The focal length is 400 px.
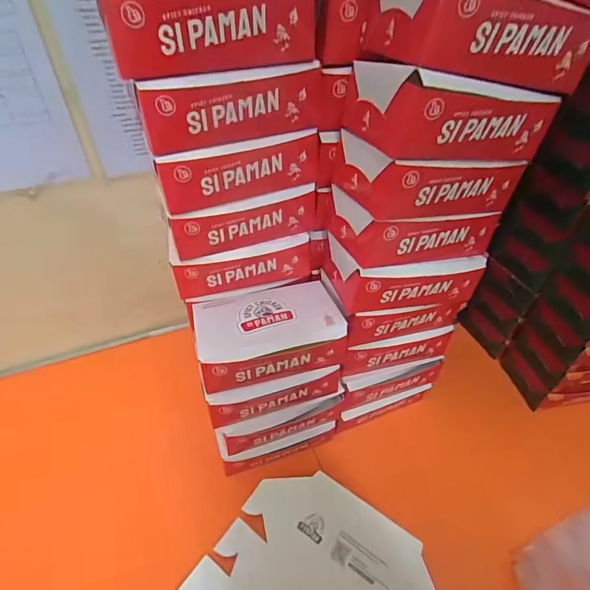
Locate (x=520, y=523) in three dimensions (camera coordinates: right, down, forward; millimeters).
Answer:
(412, 417, 709)

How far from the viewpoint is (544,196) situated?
1.976 ft

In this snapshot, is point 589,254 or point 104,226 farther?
point 104,226

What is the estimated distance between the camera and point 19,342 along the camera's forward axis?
74.4 cm

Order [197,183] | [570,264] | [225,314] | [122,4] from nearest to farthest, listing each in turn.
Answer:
[122,4] → [197,183] → [225,314] → [570,264]

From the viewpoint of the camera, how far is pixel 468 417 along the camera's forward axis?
32.68 inches

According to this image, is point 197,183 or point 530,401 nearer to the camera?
point 197,183

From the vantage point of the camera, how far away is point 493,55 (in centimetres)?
32.3

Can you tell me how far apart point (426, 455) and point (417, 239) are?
64.3 cm

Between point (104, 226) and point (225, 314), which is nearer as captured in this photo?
point (225, 314)

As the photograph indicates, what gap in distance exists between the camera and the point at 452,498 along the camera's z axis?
0.829 m

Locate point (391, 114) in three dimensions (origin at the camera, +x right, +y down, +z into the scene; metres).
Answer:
(0.085, -0.159, 0.351)

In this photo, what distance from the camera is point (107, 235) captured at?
2.312 ft

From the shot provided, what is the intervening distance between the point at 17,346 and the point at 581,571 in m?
0.959

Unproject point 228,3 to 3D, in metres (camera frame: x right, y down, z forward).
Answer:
(-0.054, -0.236, 0.328)

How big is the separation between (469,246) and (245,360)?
0.302 m

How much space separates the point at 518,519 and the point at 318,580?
0.432 meters

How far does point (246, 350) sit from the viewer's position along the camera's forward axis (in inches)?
17.96

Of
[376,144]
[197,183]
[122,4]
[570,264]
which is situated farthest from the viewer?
[570,264]

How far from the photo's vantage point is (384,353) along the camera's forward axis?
56.6 centimetres

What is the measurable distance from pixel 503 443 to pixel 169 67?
81.8cm

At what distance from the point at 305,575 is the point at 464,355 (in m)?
0.540

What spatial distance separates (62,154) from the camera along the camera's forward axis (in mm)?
580
